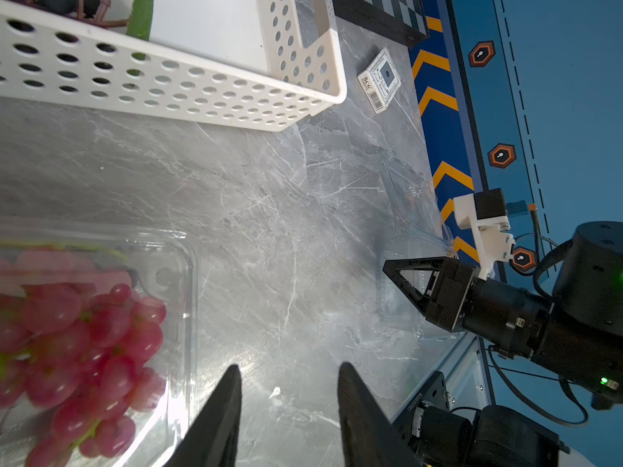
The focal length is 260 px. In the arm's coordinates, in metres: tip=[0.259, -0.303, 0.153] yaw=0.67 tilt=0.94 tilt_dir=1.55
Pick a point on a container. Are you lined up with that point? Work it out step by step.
Container: at (150, 255)
Where the gripper would land if it went straight down: (173, 332)
Gap right in the image ≈ -0.019 m
Gap up in the image ≈ 0.051 m
Image right, in the arm's axes = (cos(yaw), sin(yaw)) = (cos(0.67), sin(0.67)) = (0.784, 0.621)
Image up, in the arm's axes = (-sin(yaw), cos(yaw)) = (-0.621, 0.784)
Move = gap right · image right + gap up · image up = -0.019 · (0.784, 0.621) + 0.051 · (-0.621, 0.784) = (-0.047, 0.028) m
New position = tip + move = (0.259, -0.303) + (-0.047, 0.028) = (0.212, -0.275) m
Distance to move = √((-0.047)² + 0.028²) = 0.055 m
Lined up (within 0.02 m)? 0.055 ≥ 0.02, so no
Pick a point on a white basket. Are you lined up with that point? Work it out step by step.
White basket: at (60, 60)
Where the gripper would land if it went straight down: (173, 332)
Gap right in the image ≈ -0.081 m
Gap up in the image ≈ 0.130 m
Image right, in the arm's axes = (cos(yaw), sin(yaw)) = (cos(0.67), sin(0.67)) = (0.784, 0.621)
Image up, in the arm's axes = (-sin(yaw), cos(yaw)) = (-0.621, 0.784)
Move = gap right · image right + gap up · image up = -0.081 · (0.784, 0.621) + 0.130 · (-0.621, 0.784) = (-0.144, 0.052) m
New position = tip + move = (0.259, -0.303) + (-0.144, 0.052) = (0.115, -0.251) m
Distance to move = √((-0.144)² + 0.052²) = 0.153 m
Lined up (within 0.02 m)? 0.153 ≥ 0.02, so no
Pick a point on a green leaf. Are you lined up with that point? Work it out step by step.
Green leaf: at (140, 20)
Where the gripper would land if it went straight down: (173, 332)
Gap right in the image ≈ -0.050 m
Gap up in the image ≈ 0.171 m
Image right, in the arm's axes = (cos(yaw), sin(yaw)) = (cos(0.67), sin(0.67)) = (0.784, 0.621)
Image up, in the arm's axes = (-sin(yaw), cos(yaw)) = (-0.621, 0.784)
Move = gap right · image right + gap up · image up = -0.050 · (0.784, 0.621) + 0.171 · (-0.621, 0.784) = (-0.145, 0.103) m
New position = tip + move = (0.259, -0.303) + (-0.145, 0.103) = (0.114, -0.200) m
Distance to move = √((-0.145)² + 0.103²) = 0.178 m
Lined up (within 0.02 m)? 0.178 ≥ 0.02, so no
